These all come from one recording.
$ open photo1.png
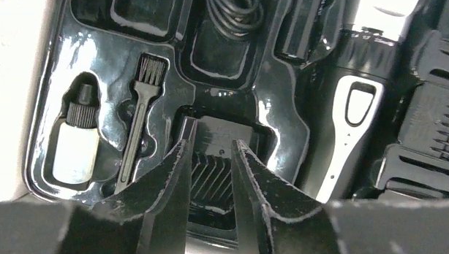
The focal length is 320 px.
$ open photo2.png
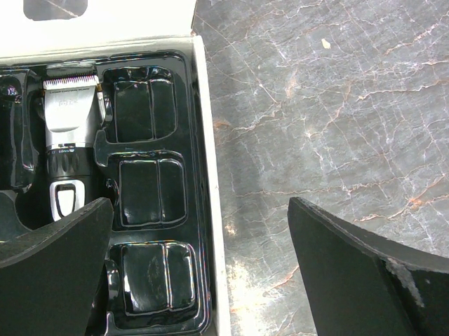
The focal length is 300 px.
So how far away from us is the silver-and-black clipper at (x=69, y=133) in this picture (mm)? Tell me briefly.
About 204 millimeters from the camera.
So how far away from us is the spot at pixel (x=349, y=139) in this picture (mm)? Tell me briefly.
Depth: 267 millimeters.
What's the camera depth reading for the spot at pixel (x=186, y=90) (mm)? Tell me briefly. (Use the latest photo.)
207 millimeters, roughly.
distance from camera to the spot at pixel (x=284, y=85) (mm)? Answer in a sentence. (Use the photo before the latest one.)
The spot at pixel (x=284, y=85) sits about 164 millimeters away.
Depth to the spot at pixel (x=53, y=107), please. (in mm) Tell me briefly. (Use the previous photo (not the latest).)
157 millimeters, roughly.
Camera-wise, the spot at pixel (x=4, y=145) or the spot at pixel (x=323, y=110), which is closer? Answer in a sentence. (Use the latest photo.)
It looks like the spot at pixel (x=4, y=145) is nearer.
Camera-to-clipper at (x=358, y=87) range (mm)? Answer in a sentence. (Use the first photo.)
The depth is 167 millimeters.
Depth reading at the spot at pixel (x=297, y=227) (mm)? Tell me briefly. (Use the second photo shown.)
Approximately 140 millimeters.
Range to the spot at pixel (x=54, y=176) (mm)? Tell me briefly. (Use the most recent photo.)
Depth: 199 millimeters.
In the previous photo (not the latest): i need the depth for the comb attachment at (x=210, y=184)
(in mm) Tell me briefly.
178 millimeters or so.
